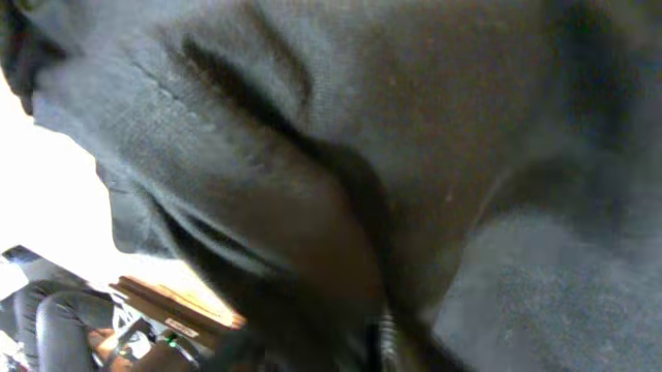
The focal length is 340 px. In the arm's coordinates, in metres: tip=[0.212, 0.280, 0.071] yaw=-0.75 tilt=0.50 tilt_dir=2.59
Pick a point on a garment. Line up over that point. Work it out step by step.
Garment: at (375, 153)
Where the gripper would land: (399, 201)
Offset right in the image ≈ -0.013 m
Offset up in the image ≈ 0.020 m
Image right, in the arm's axes = (cos(yaw), sin(yaw)) = (cos(-0.75), sin(-0.75)) = (0.732, -0.682)
Image up, in the arm's axes = (-sin(yaw), cos(yaw)) = (0.682, 0.732)
Move = offset right × image right + offset up × image up = -0.013 × (0.732, -0.682) + 0.020 × (0.682, 0.732) = (0.004, 0.024) m
New position = tip + move = (0.212, 0.280) + (0.004, 0.024) = (0.216, 0.304) m
Length of the move = √(0.004² + 0.024²) = 0.024 m
Lined up before moving (within 0.02 m)? 0.024 ≥ 0.02, so no
